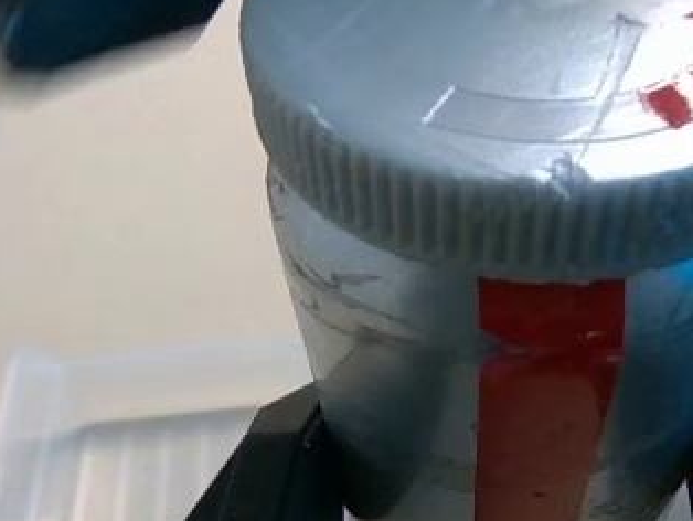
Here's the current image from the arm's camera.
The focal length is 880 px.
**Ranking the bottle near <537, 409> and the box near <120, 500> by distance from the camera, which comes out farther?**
box

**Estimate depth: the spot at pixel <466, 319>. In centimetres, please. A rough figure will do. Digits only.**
7

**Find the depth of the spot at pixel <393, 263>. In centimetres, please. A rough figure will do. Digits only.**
7

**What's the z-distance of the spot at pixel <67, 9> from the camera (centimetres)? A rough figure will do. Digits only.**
10

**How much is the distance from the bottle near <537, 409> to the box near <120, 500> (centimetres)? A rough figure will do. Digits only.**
24

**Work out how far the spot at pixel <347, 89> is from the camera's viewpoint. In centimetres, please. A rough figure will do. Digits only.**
7

